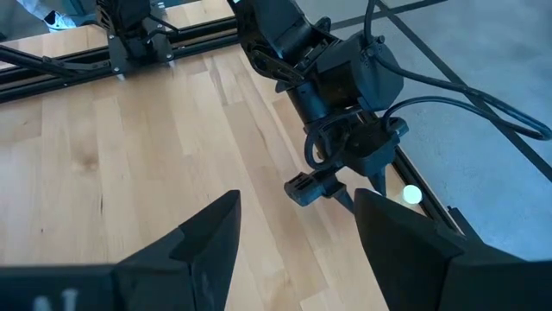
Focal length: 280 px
How far is the white cap seen at x=410, y=191 in front of your fingers, counting only the gripper's forward direction?

26.1 centimeters.

Operator question: is the white cap seen at x=410, y=191 to the gripper's left in this view? Reply YES or NO.

NO.

